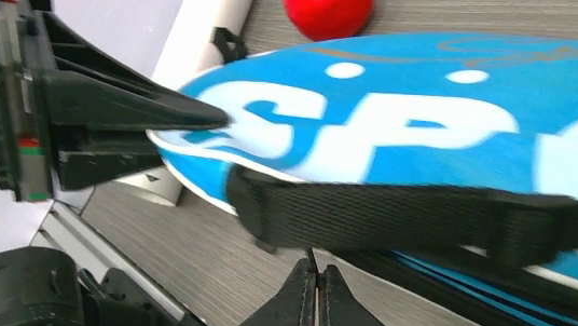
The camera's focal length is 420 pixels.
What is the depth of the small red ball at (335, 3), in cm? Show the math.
Actual span ~ 7.5 cm
Endpoints: (284, 3), (372, 3)
Span in pixels = 372 - 284 = 88 px
Distance from the camera = focal length * actual span / span in pixels = 420 * 7.5 / 88 = 35.8 cm
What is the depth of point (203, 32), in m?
0.432
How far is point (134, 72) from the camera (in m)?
0.209
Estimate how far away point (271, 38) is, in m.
0.450
